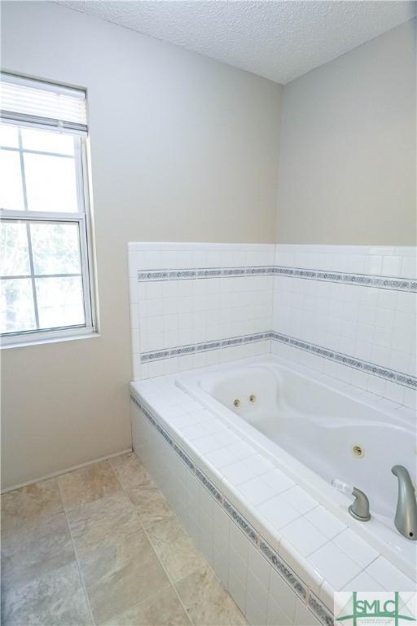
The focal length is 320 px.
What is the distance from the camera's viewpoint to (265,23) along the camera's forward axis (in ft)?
5.23

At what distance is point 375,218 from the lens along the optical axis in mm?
1791

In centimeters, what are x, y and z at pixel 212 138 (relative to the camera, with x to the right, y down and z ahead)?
(2, -110, 201)

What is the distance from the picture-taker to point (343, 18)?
155 cm

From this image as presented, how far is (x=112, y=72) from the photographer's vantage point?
1.66m

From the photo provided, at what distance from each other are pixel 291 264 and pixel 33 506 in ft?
7.05

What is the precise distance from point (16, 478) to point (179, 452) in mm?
1001

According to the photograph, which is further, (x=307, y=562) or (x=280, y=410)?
(x=280, y=410)

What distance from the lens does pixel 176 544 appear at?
1471 millimetres

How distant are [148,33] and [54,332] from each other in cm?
168

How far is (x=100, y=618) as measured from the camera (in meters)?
1.19

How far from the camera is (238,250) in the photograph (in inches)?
88.7

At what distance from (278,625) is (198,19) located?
2.53 metres

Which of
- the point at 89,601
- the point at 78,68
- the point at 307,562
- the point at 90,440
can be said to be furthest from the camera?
the point at 90,440

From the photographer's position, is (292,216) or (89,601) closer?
(89,601)

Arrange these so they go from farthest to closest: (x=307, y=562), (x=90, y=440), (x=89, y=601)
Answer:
(x=90, y=440) → (x=89, y=601) → (x=307, y=562)

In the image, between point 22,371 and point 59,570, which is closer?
point 59,570

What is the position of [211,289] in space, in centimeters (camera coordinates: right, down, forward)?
(2, -16, 219)

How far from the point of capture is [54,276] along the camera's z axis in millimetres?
1777

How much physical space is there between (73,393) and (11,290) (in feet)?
2.16

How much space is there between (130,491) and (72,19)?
7.93ft

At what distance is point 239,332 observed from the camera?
2395mm

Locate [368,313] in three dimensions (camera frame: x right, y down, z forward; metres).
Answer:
(0.93, 0.00, 1.86)
